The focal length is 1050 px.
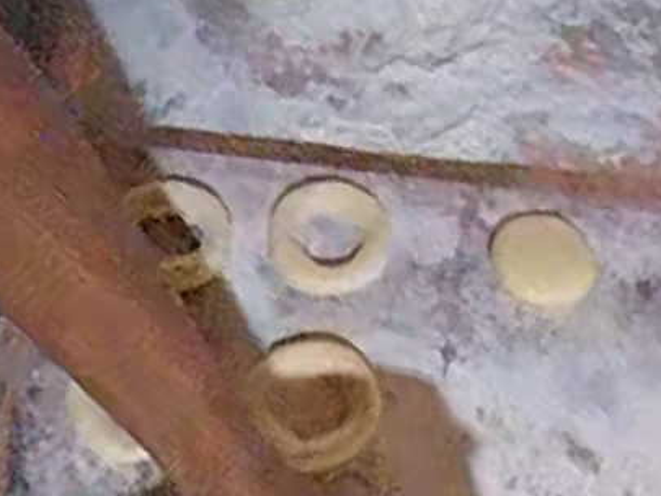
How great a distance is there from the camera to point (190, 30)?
61.9 cm

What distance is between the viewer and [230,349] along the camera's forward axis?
491mm

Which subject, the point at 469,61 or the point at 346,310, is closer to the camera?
the point at 346,310

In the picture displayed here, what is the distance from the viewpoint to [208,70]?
24.05 inches

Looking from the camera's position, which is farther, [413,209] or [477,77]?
[477,77]

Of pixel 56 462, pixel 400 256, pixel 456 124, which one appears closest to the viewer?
pixel 56 462

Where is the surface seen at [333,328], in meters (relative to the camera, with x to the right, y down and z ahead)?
(0.001, 0.039, 0.503)

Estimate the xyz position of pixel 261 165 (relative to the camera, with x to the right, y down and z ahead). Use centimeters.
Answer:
(-3.6, -4.3, 54.7)

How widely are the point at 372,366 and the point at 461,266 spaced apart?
2.67 inches

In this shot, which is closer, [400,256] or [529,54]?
[400,256]

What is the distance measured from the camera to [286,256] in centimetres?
51.5

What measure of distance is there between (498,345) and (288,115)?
0.188 meters

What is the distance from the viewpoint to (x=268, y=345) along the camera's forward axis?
49.4 cm

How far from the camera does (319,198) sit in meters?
0.530

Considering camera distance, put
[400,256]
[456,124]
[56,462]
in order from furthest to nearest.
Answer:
[456,124], [400,256], [56,462]

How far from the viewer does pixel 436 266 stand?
1.692 feet

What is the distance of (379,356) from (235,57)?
0.708 ft

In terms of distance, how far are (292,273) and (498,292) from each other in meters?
0.100

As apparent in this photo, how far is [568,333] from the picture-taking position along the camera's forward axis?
0.507 meters

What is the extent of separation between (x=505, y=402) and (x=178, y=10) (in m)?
0.305

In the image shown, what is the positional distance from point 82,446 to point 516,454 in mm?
198

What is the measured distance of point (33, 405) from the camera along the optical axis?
1.564 feet

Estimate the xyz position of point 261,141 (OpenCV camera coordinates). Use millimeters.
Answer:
(-38, -60, 585)
